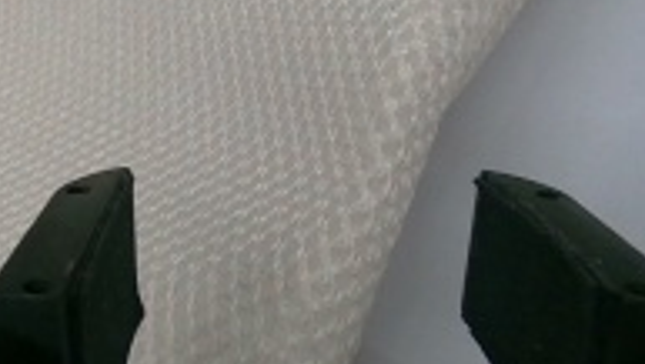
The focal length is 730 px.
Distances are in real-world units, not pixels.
From point (x=566, y=168) to point (x=68, y=148) it is 0.110 m.
Relative to the camera, point (x=566, y=168) sits at a depth of 0.150 m.
Measured point to point, point (x=619, y=265) and point (x=392, y=58) are 0.071 m apart.
